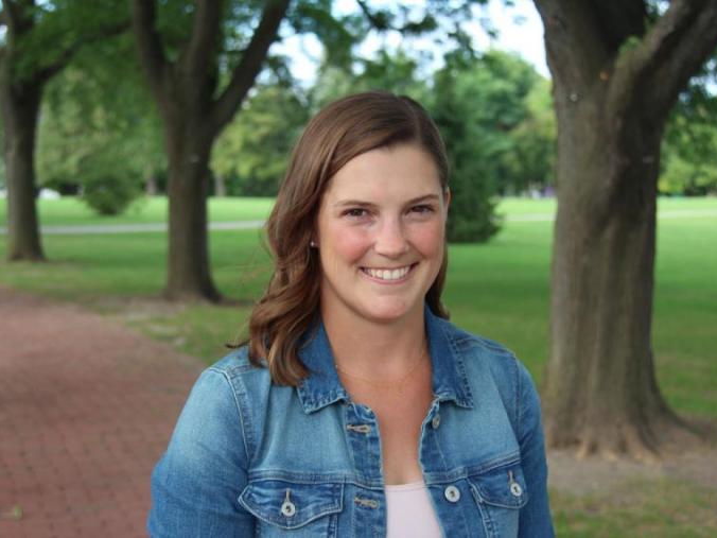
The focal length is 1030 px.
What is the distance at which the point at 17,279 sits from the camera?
19601mm

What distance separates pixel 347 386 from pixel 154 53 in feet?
46.7

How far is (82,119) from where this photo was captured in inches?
985

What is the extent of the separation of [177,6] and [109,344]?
266 inches

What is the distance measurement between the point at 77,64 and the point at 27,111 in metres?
3.09

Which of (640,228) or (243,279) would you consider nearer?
(243,279)

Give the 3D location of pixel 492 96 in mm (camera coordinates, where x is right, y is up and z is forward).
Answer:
(9949, 12819, 76233)

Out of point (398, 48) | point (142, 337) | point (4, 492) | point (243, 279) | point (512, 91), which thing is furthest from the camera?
point (512, 91)

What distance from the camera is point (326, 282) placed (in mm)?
2012

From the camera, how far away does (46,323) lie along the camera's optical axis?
13.6m

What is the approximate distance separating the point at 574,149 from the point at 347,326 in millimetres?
5207

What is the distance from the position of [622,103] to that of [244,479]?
17.3 ft

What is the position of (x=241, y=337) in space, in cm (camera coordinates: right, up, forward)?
(-25, -15, 222)

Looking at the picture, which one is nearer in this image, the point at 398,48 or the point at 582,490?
the point at 582,490

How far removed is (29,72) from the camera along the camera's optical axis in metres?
20.9

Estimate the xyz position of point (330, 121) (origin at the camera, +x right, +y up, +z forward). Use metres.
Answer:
(-0.05, 0.27, 1.86)

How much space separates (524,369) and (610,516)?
395 cm

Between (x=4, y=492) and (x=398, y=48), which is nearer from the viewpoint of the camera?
(x=4, y=492)

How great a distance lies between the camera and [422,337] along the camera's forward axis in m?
2.09

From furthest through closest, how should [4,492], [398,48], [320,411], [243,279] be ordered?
[398,48], [4,492], [243,279], [320,411]

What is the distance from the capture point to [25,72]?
820 inches

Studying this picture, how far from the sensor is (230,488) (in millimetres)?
1778

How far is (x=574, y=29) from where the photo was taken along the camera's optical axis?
679cm
